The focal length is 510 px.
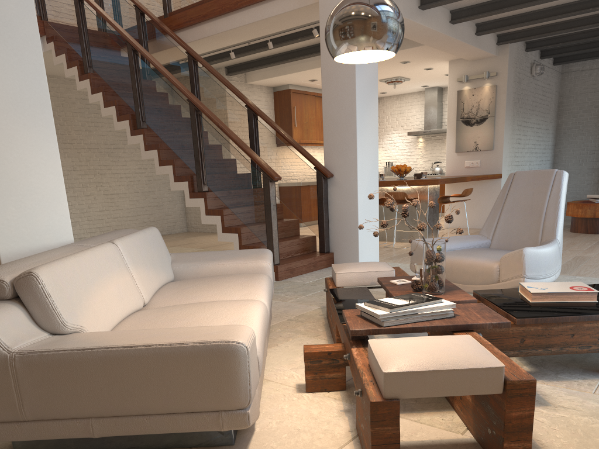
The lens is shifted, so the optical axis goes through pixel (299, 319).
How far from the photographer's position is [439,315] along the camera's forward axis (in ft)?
7.56

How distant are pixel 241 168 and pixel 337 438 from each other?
3.90 m

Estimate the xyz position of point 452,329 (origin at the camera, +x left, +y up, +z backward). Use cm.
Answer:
(-66, -4, -222)

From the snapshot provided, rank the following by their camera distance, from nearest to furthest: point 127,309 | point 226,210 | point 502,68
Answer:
point 127,309 → point 226,210 → point 502,68

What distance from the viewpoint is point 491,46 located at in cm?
794

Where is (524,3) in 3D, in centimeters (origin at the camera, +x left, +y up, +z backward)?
(-273, 384, -619)

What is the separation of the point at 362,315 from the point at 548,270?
1.68 metres

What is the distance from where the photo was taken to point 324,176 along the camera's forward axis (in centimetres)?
571

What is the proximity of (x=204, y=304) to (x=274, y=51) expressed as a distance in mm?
7270

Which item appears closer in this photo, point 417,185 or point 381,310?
point 381,310

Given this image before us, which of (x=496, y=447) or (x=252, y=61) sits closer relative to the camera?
(x=496, y=447)

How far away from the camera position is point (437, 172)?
11.5m

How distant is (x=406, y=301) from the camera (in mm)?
2342

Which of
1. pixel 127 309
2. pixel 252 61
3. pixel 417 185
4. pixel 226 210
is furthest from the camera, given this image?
pixel 252 61

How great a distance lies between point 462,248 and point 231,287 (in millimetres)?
2023

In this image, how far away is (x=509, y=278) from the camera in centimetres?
331

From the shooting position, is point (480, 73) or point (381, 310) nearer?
point (381, 310)

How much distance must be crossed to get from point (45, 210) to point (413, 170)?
35.2 feet

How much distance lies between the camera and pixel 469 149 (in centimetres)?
879

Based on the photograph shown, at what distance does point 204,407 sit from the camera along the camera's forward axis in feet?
5.73

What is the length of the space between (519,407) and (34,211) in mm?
2790

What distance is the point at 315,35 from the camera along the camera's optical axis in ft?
21.2

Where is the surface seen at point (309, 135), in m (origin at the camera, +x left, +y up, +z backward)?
(-0.20, 3.89, -10.80)
